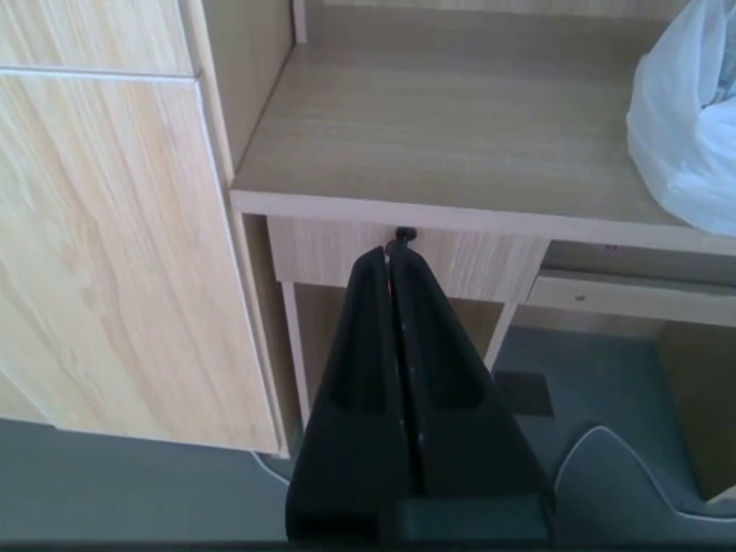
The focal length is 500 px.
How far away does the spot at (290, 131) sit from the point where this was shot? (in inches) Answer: around 21.2in
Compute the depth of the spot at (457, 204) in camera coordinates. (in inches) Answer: around 18.7in
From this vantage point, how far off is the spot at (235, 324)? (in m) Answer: around 0.608m
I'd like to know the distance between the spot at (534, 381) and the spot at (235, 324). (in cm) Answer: around 78.5cm
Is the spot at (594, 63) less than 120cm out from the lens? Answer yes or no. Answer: yes
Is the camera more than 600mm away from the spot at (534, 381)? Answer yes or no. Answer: yes
